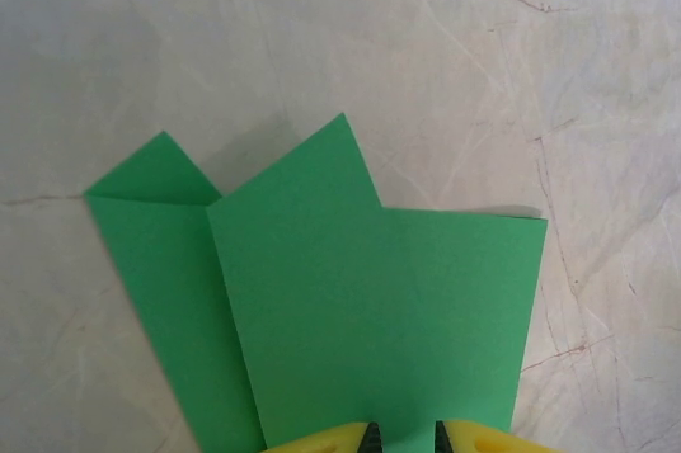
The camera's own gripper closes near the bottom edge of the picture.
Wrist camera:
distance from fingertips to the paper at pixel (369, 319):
2.7 centimetres.
